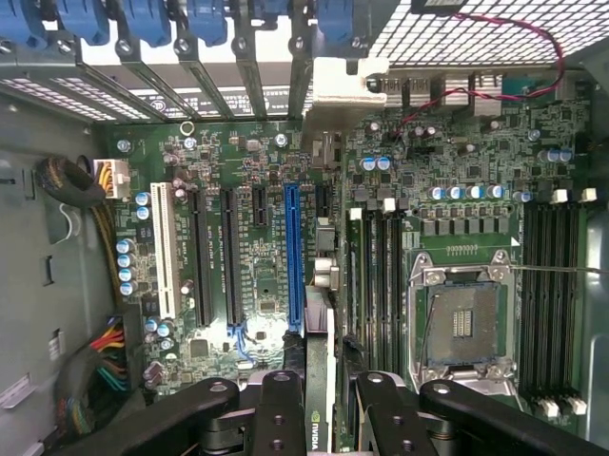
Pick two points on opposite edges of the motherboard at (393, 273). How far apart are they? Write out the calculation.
Actual size ~ 31.2 cm
Edges: (122, 293), (581, 260)
Apparent size = sqrt((581 - 122)**2 + (293 - 260)**2) = 460 px
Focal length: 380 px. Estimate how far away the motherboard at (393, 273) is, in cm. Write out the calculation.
Distance = focal length * actual size / apparent size = 380 * 31.2 / 460 = 25.8 cm
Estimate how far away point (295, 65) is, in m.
0.14
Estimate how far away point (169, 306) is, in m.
0.23
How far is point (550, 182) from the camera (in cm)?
25.2
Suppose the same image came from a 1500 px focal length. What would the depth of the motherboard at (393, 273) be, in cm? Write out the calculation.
Distance = focal length * actual size / apparent size = 1500 * 31.2 / 460 = 101.7 cm
